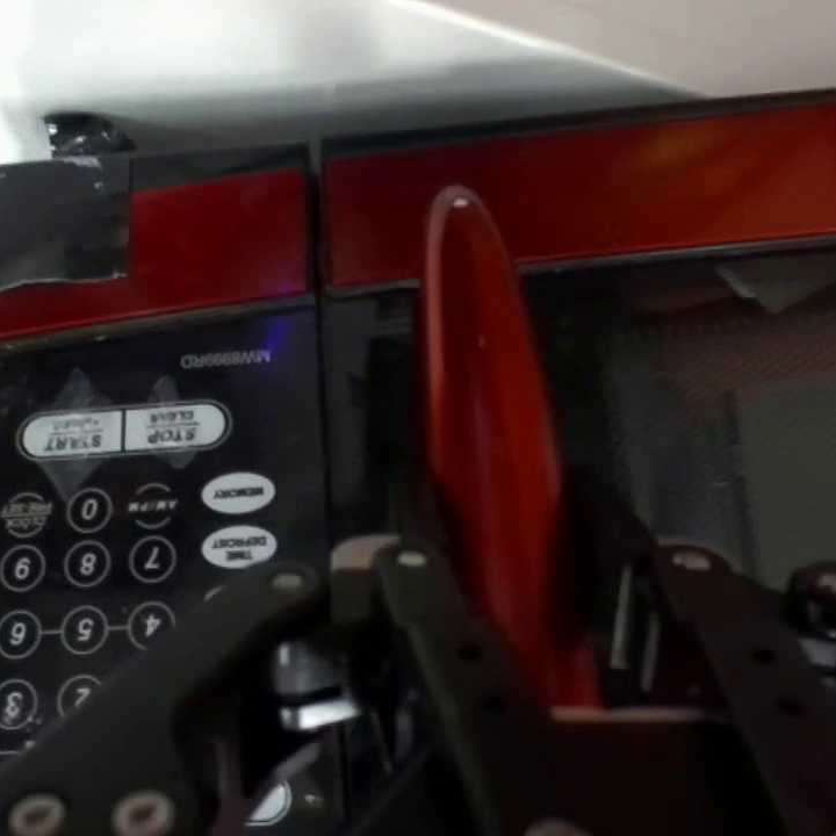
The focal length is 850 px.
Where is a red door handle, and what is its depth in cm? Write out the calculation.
Pixel: (487, 383)
Endpoints: (429, 462), (555, 440)
Size in the image = √((555 − 429)² + (462 − 440)²) = 128 px
Real size ≈ 2.5 cm
Distance from the camera = focal length × real size / size in the image = 850 × 2.5 / 128 = 16.6 cm
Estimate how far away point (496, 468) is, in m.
0.16
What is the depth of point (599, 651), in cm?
14.8
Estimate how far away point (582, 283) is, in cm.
21.9
